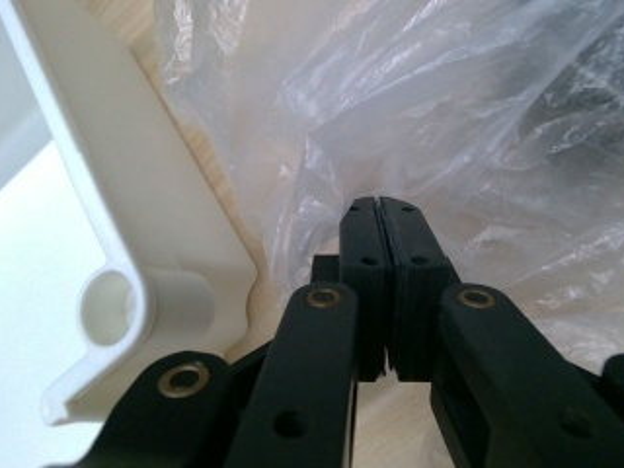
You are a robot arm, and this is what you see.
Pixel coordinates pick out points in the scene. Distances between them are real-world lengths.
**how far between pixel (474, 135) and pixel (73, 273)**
Roughly 19 cm.

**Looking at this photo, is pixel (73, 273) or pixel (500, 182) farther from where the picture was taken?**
Pixel (73, 273).

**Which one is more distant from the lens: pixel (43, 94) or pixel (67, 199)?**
Pixel (67, 199).

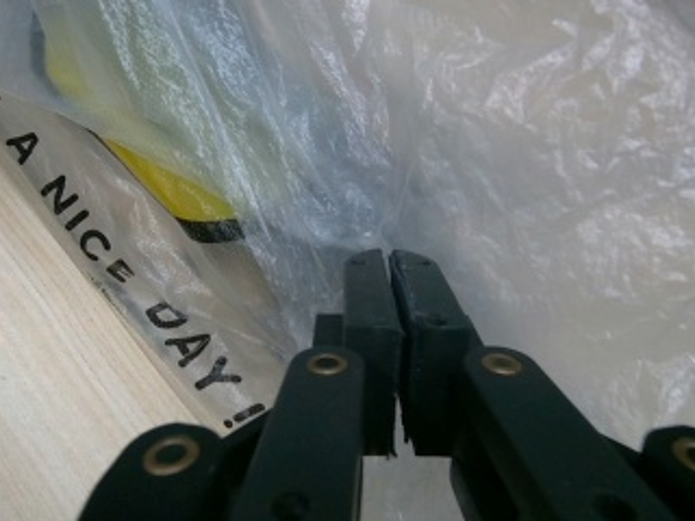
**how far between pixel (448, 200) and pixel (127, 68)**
Roughly 12 cm.

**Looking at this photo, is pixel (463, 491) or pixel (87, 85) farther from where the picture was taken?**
Pixel (87, 85).

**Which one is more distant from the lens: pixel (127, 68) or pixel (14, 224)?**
Pixel (14, 224).

